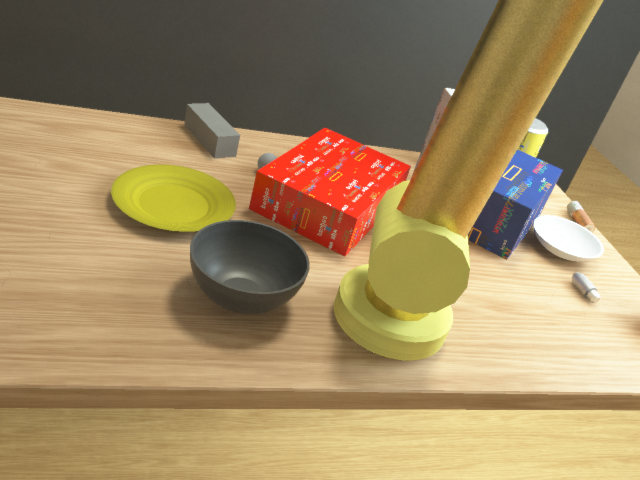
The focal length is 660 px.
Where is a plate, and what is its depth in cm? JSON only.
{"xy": [173, 197], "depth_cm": 85.5}
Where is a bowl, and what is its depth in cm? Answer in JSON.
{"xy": [247, 265], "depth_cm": 76.4}
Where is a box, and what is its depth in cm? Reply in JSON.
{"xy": [514, 204], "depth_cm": 90.0}
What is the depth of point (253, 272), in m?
0.763
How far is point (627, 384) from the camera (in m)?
0.772
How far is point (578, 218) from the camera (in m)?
1.074
